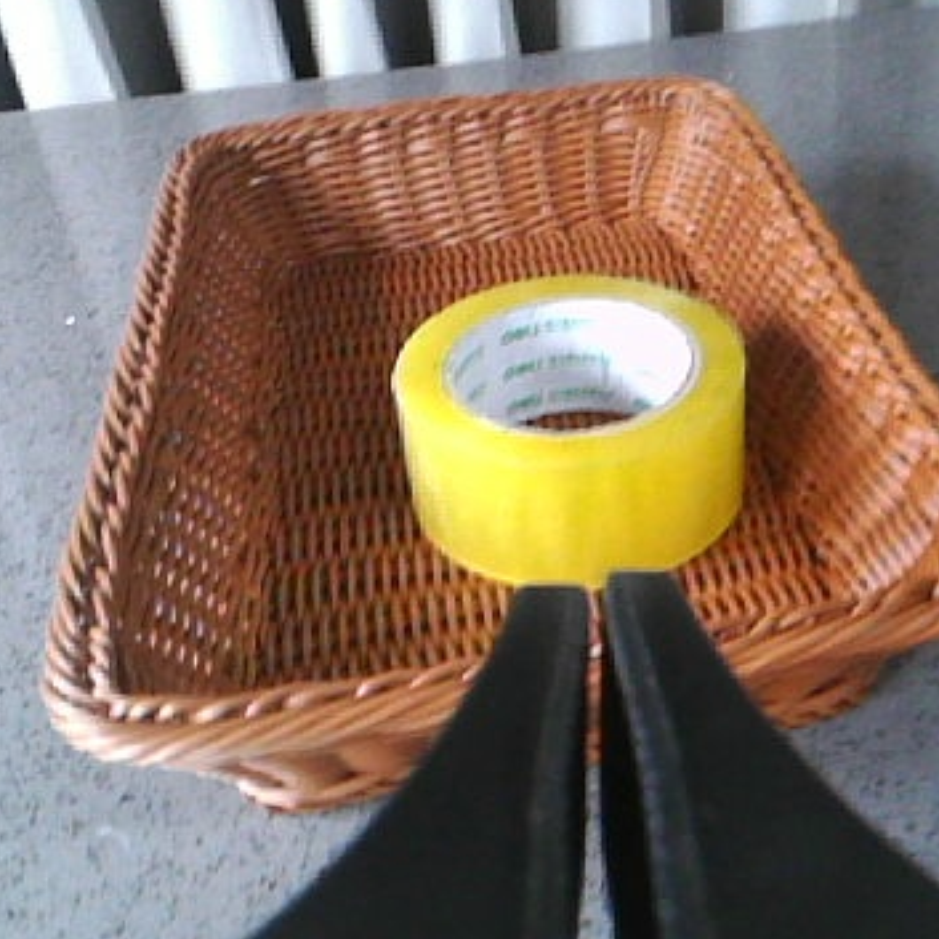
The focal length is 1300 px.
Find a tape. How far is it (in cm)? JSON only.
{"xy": [525, 506], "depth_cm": 37.2}
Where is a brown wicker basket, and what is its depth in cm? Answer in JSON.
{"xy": [264, 629], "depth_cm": 38.8}
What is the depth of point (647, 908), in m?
0.08
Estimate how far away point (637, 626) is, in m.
0.10
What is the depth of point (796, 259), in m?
0.47
